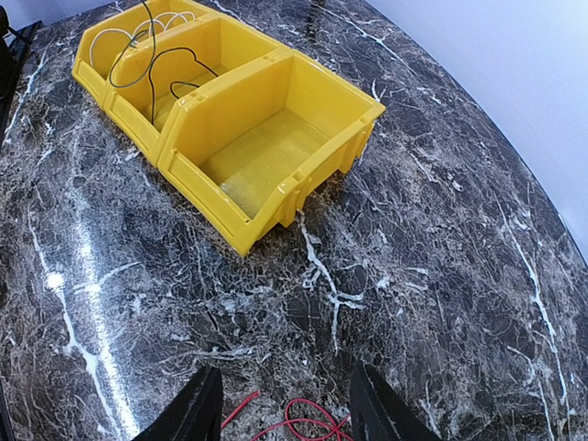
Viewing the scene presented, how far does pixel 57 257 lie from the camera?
248mm

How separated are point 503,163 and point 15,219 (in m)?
0.621

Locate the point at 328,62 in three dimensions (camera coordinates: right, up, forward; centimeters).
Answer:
(6.3, 23.4, 42.0)

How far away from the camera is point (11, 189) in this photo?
0.274 metres

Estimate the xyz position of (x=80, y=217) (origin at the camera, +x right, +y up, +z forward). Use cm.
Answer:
(-20.5, 0.4, 27.0)

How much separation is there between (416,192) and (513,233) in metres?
0.142

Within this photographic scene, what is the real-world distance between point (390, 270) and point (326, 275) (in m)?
0.061

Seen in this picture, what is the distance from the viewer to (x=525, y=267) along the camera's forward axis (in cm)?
29.6

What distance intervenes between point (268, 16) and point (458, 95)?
0.351 metres

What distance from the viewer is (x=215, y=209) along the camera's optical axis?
248 mm

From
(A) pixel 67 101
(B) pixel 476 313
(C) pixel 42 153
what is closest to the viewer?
(B) pixel 476 313

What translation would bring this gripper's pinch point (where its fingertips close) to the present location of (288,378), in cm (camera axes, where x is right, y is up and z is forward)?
(0.2, -7.2, 13.4)

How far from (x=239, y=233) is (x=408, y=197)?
0.189 metres

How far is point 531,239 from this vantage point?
315mm

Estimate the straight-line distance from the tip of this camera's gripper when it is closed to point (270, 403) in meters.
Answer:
0.153

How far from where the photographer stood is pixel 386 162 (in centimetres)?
34.0

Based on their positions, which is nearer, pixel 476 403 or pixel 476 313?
pixel 476 403

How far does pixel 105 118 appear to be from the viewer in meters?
0.332

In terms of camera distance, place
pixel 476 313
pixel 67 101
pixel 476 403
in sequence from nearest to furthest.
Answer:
pixel 476 403, pixel 476 313, pixel 67 101

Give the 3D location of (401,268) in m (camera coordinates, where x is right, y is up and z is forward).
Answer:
(0.109, -0.045, 0.281)

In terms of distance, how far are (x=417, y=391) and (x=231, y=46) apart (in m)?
0.420

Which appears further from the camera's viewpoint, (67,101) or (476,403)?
(67,101)

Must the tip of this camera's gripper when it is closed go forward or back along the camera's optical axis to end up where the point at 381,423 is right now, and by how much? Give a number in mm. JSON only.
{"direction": "back", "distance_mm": 28}

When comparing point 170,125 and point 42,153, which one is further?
point 42,153

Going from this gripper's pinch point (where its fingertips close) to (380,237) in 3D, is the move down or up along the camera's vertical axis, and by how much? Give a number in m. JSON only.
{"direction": "up", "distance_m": 0.036}

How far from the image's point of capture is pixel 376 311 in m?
0.260

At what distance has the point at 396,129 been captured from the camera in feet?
1.205
